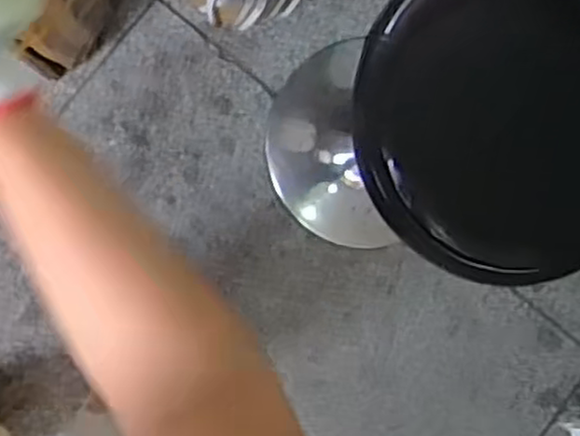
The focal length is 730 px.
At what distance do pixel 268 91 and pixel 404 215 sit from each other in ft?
1.929

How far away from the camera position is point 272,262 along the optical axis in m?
1.297

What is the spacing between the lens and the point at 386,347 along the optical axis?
136.2cm

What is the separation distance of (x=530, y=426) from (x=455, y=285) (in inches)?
11.94

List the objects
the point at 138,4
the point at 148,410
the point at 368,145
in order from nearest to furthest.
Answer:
1. the point at 148,410
2. the point at 368,145
3. the point at 138,4

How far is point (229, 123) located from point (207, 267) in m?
0.256

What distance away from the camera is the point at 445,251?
2.578 ft

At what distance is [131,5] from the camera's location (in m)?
1.221

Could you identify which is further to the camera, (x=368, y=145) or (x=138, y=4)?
(x=138, y=4)

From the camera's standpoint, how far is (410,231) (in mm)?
762

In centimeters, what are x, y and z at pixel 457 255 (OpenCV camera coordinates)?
(17.9, 3.9, 79.7)

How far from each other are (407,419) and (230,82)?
2.282 ft

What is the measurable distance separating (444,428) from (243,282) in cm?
47.7

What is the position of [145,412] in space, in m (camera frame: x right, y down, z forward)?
(-0.074, 0.099, 0.382)

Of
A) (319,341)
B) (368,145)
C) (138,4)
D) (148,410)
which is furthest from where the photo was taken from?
(319,341)

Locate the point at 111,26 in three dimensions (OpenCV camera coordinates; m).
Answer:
(-0.305, -0.326, 1.220)

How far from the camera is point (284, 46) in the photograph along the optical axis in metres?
1.279

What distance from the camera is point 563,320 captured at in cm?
144.1

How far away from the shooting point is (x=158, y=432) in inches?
14.80

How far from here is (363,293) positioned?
52.88 inches

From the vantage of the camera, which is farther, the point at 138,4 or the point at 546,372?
the point at 546,372

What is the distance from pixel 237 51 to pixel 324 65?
6.10 inches

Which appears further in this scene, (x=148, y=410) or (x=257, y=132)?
(x=257, y=132)
